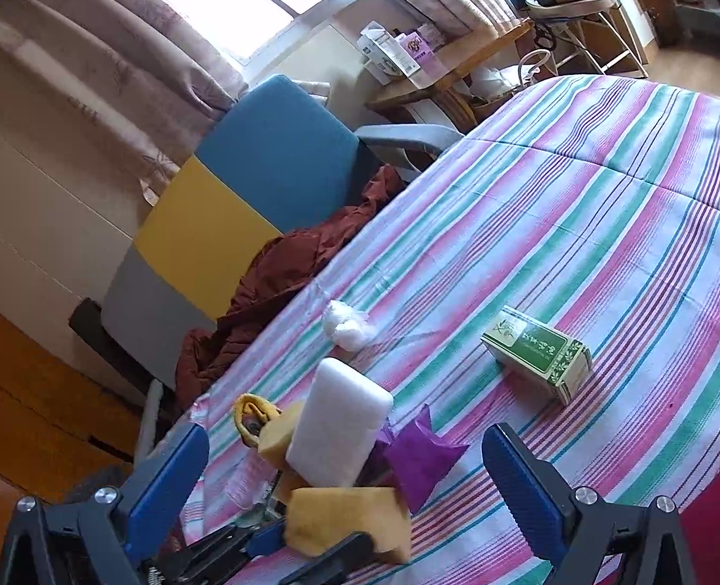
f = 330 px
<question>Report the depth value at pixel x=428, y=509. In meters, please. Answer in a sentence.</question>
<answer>Pixel x=428, y=509 appears at a camera distance of 0.184 meters.</answer>
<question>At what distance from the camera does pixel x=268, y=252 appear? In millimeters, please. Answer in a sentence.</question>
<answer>The range from the camera to pixel x=268, y=252 is 649 millimeters.</answer>
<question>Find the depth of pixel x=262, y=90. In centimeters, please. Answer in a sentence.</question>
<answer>The camera sees pixel x=262, y=90 at a depth of 87.6 centimeters.</answer>
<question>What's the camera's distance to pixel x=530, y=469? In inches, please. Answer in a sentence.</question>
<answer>Along the camera's viewing axis, pixel x=530, y=469 is 3.0 inches out.</answer>
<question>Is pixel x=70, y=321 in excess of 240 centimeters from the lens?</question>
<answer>No</answer>
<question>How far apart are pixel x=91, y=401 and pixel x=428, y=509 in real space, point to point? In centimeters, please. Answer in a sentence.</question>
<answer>The straight-line distance between pixel x=91, y=401 and pixel x=428, y=509 is 173.3 centimeters.</answer>
